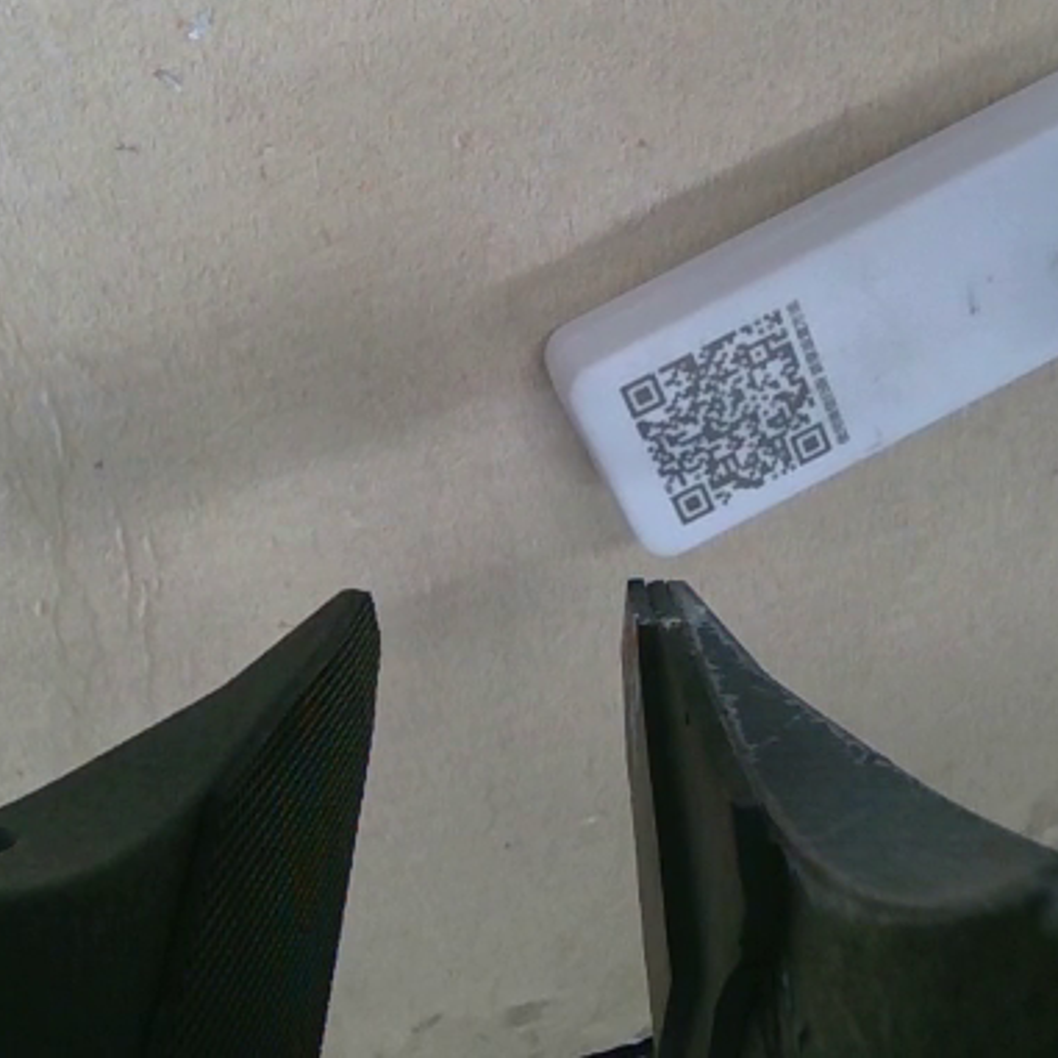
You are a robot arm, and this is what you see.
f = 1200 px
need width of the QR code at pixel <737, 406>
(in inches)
roughly 1.1 inches
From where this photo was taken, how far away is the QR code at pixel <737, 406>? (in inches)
Close to 6.8 inches.
